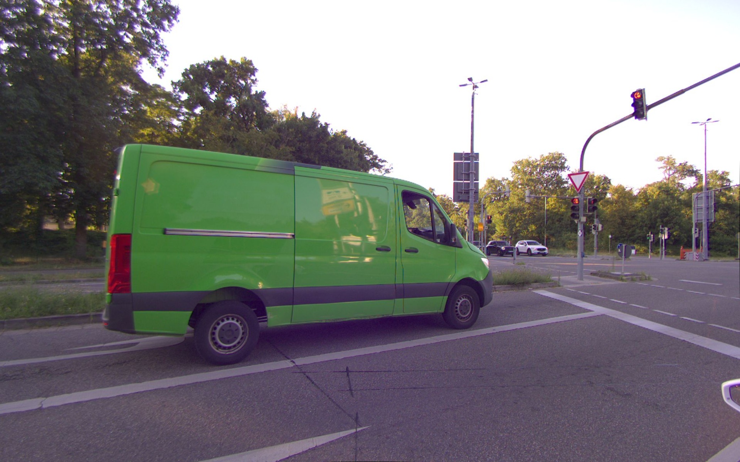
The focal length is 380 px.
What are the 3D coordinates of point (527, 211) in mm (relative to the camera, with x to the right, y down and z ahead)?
(30816, -4341, 75877)

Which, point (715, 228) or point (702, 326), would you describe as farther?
point (715, 228)

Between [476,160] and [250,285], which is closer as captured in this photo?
[250,285]

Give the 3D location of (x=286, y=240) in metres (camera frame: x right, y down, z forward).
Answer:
(-1.06, 0.08, 4.64)

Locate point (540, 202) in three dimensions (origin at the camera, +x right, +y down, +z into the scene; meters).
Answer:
(33.87, -6.15, 76.73)

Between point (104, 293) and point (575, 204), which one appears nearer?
point (104, 293)

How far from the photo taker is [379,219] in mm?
5405

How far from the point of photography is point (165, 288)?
12.9ft

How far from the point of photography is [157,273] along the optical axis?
389 centimetres

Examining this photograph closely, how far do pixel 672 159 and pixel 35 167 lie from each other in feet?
329

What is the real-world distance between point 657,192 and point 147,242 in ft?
270

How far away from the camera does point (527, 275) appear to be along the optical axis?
11686 mm

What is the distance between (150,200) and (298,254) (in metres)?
1.67

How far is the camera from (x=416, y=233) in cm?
626

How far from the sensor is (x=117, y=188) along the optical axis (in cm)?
379

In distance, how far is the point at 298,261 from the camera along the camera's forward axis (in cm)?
469

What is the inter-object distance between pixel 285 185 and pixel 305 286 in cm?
122

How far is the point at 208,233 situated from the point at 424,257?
10.0ft

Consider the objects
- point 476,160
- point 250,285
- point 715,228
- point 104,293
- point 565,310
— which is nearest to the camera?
point 104,293

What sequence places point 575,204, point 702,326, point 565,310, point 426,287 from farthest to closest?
point 575,204
point 565,310
point 702,326
point 426,287

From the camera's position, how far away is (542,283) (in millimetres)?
11986

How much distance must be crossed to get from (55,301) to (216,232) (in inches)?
159

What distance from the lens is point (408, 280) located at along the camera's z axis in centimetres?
560
